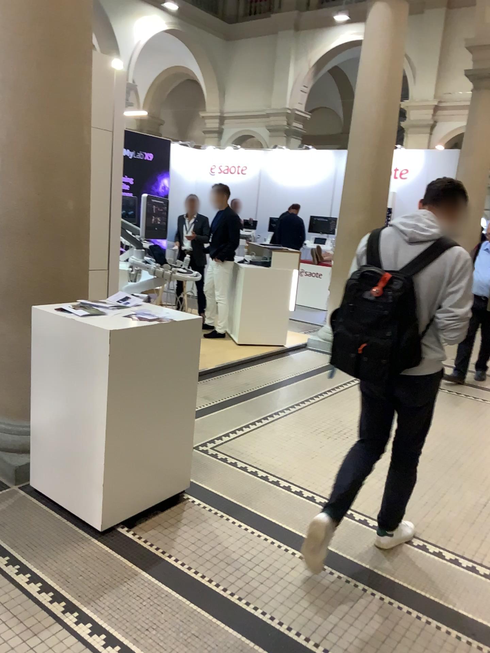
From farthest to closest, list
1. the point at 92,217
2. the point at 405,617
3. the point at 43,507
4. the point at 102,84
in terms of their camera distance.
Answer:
the point at 92,217 > the point at 102,84 > the point at 43,507 > the point at 405,617

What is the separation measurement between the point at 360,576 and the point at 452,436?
81.2 inches

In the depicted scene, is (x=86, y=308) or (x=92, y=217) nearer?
(x=86, y=308)

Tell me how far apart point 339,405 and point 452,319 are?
245 centimetres

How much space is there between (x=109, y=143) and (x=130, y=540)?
9.01 feet

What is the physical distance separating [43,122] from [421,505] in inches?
115

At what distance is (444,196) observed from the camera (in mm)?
2334

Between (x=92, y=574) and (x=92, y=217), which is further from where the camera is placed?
(x=92, y=217)

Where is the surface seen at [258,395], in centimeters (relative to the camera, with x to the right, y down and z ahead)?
(10, 61, 464)

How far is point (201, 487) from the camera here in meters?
3.06

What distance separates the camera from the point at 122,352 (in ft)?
8.00

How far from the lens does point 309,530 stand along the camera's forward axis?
7.57 ft

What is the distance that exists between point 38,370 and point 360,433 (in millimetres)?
1594

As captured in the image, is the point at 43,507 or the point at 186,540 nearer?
the point at 186,540

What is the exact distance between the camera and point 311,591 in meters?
2.29

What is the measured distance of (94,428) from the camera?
97.4 inches

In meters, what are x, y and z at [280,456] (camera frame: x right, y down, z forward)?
(0.23, 0.86, 3.55)

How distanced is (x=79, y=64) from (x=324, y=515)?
8.52ft

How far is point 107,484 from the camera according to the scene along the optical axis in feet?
8.25

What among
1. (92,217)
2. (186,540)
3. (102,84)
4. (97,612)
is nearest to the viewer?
(97,612)

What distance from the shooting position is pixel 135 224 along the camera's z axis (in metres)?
4.61

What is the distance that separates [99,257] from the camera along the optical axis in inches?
157

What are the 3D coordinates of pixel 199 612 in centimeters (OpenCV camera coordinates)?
(-18, 112, 212)
